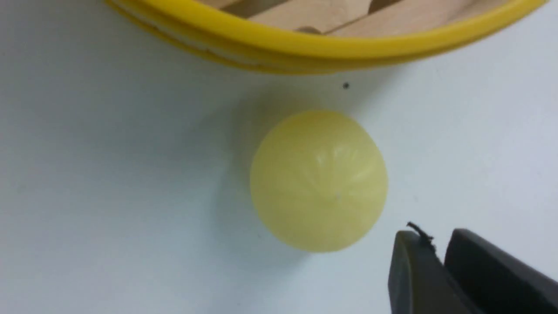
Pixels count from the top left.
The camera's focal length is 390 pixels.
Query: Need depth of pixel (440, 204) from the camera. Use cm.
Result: About 19.5 cm
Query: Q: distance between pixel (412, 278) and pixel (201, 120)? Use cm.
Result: About 10.7 cm
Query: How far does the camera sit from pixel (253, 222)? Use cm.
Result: About 17.6 cm
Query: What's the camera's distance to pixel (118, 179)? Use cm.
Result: About 16.1 cm
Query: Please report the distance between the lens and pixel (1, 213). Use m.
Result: About 0.154 m
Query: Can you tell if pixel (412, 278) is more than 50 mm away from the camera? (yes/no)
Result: Yes
